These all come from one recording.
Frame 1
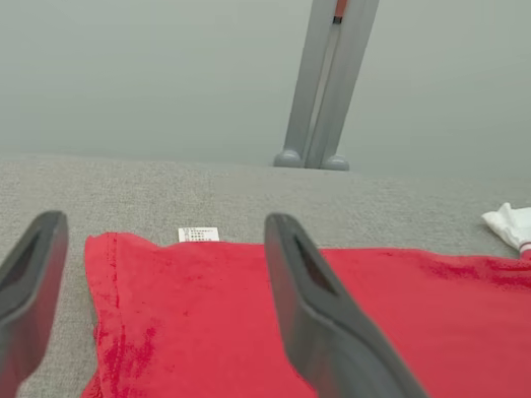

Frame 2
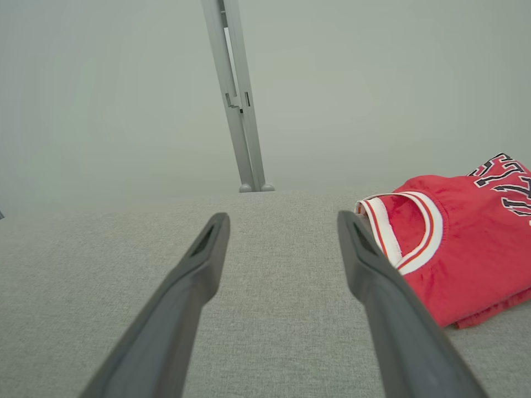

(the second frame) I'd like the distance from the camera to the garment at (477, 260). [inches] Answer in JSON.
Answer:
{"answer_in": 9.1}
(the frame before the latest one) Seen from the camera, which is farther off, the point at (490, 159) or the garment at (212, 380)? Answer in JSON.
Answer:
{"answer": "point at (490, 159)"}
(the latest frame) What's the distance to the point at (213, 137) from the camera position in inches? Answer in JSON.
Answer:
{"answer_in": 30.2}
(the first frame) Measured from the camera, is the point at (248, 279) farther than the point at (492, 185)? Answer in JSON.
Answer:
{"answer": false}
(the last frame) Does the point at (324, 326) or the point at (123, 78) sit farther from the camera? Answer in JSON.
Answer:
{"answer": "point at (123, 78)"}
